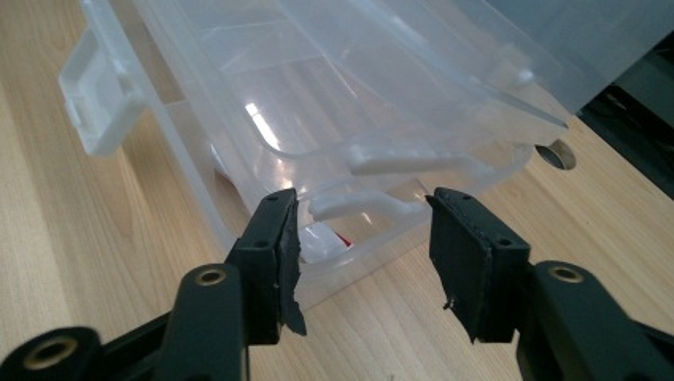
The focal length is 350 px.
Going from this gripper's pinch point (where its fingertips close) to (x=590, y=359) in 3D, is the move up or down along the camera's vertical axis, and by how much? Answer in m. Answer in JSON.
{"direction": "down", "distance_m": 0.017}

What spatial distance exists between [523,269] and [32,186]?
0.278 metres

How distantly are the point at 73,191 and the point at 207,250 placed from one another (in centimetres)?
9.6

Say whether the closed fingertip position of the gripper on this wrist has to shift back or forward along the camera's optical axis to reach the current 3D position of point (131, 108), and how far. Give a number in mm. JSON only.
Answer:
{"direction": "forward", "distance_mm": 66}

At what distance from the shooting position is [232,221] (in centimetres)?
23.9

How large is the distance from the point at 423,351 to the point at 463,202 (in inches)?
6.53

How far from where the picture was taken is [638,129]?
5.471 feet

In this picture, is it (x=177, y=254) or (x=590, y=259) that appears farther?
(x=590, y=259)

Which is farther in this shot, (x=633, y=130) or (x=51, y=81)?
(x=633, y=130)

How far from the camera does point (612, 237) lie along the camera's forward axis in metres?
0.318

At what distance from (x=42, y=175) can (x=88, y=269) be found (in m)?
0.077

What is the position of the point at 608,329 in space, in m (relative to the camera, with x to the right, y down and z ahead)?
(0.041, 0.021, 0.052)

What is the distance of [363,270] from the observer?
0.242m

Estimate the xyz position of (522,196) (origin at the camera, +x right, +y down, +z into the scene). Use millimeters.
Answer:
(173, 5, 320)

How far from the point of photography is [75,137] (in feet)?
0.805

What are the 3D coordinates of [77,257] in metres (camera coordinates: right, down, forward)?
(-0.154, 0.040, 0.204)

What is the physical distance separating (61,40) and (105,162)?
0.137 m

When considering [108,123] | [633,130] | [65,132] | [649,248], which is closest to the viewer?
[108,123]

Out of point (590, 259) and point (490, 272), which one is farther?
point (590, 259)

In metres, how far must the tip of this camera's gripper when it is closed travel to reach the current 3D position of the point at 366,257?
0.139

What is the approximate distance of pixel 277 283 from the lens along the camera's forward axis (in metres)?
0.073

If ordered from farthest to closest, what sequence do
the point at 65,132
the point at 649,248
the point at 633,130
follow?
the point at 633,130
the point at 649,248
the point at 65,132

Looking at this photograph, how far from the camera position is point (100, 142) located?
18.5 centimetres

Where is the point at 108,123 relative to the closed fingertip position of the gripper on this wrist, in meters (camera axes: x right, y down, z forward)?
(-0.128, -0.042, 0.068)

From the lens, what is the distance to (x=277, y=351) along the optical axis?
20.2cm

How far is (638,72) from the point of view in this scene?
1.290m

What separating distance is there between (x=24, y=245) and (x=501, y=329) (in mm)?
252
